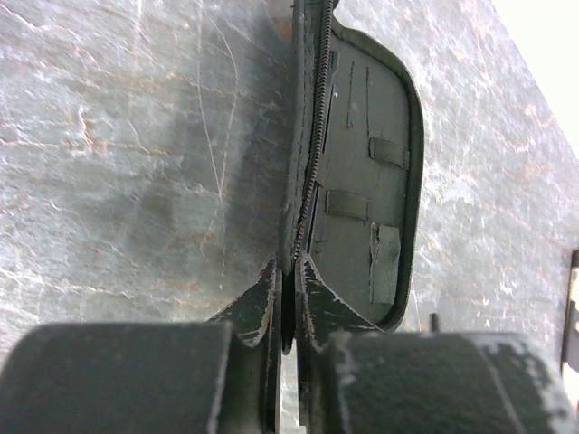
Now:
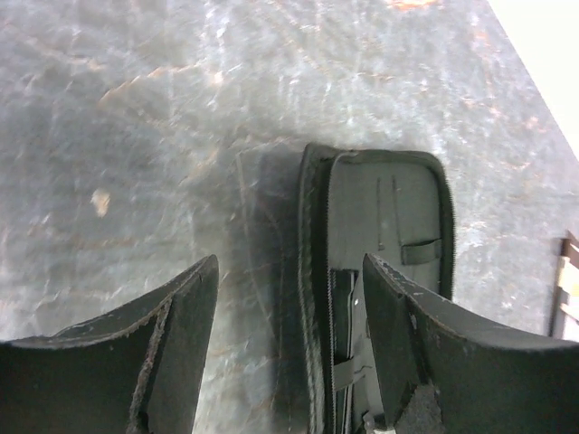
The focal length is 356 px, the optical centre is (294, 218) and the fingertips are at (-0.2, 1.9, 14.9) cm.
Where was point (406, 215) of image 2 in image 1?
[376, 111]
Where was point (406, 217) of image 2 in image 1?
[376, 113]
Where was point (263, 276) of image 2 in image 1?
[211, 99]
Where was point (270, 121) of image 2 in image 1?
out of view
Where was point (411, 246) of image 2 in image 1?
[378, 140]
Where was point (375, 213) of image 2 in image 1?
[347, 92]
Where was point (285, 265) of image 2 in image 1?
[238, 101]
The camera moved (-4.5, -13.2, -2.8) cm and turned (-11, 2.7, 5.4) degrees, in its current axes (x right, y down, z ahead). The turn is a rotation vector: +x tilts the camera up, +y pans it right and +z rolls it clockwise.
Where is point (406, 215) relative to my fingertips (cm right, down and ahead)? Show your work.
Same point in image 1: (376, 111)
Lens distortion: small
Corrected for the turn = (376, 111) rotated by (11, -2.7, -5.4) degrees = (350, 25)
Disparity in y = 25 - 215 = -190 px
Pixels from centre = 25 - 218 = -193 px
Depth = (focal length × move down - pixels from centre × move ahead) / disparity = (356 × (-13.2) - (-193) × (-2.8)) / (-190) = (-4699.2 - 540.4) / (-190) = -5239.6 / (-190) = 27.6 cm
Right of the camera = (x - centre x) × depth / focal length = (406 - 294) × 27.6 / 356 = 8.7 cm
Down from the camera = (y - centre y) × depth / focal length = (215 - 218) × 27.6 / 356 = -0.2 cm
From the fingertips = (right, down, depth) - fingertips = (8.7, -0.2, 27.6) - (-0.2, 1.9, 14.9) = (8.9, -2.1, 12.7) cm
Would the fingertips close on that exact spot? no
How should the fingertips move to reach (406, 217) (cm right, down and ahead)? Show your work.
Same point in image 1: (376, 113)
Lens distortion: small
Corrected for the turn = (376, 113) rotated by (11, -2.7, -5.4) degrees = (350, 27)
Disparity in y = 27 - 217 = -190 px
Pixels from centre = 27 - 218 = -191 px
Depth = (focal length × move down - pixels from centre × move ahead) / disparity = (356 × (-13.2) - (-191) × (-2.8)) / (-190) = (-4699.2 - 534.8) / (-190) = -5234 / (-190) = 27.5 cm
Right of the camera = (x - centre x) × depth / focal length = (406 - 294) × 27.5 / 356 = 8.7 cm
Down from the camera = (y - centre y) × depth / focal length = (217 - 218) × 27.5 / 356 = -0.1 cm
From the fingertips = (right, down, depth) - fingertips = (8.7, -0.1, 27.5) - (-0.2, 1.9, 14.9) = (8.9, -2.0, 12.6) cm
Would the fingertips close on that exact spot? no
